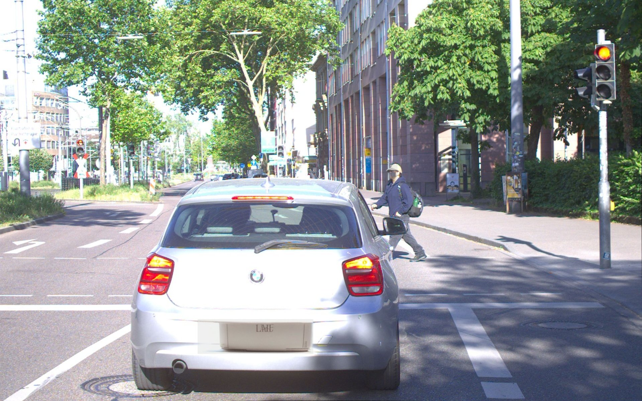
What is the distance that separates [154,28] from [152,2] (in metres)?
1.51

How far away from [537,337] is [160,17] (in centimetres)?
5591

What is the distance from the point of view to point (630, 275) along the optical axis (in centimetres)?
1606

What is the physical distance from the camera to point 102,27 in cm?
6008

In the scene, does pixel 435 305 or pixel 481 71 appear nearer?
pixel 435 305

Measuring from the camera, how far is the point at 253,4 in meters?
78.0

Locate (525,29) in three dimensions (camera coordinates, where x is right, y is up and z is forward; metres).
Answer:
(6.39, 5.11, 35.37)

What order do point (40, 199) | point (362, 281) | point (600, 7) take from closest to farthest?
1. point (362, 281)
2. point (600, 7)
3. point (40, 199)

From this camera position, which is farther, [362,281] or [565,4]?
[565,4]

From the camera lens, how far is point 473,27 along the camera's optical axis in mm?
37513

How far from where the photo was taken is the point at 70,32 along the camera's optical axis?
59793mm

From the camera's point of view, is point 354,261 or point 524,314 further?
point 524,314

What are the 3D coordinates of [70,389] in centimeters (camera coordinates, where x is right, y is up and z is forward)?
(-169, -130, 780)

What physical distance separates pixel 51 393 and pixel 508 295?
7435mm

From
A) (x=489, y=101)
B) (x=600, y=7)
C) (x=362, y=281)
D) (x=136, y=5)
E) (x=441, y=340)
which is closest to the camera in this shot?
(x=362, y=281)

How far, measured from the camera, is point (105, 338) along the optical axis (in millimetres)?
10041

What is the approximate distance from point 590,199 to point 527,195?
4.13 meters

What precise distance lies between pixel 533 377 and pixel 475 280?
7.62m

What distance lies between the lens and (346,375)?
22.8ft

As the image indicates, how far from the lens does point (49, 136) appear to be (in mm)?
40379

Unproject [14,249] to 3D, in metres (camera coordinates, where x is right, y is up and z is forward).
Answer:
(-5.70, -0.99, 21.46)

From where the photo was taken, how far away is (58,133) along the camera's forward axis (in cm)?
4003

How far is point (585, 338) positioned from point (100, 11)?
52132mm
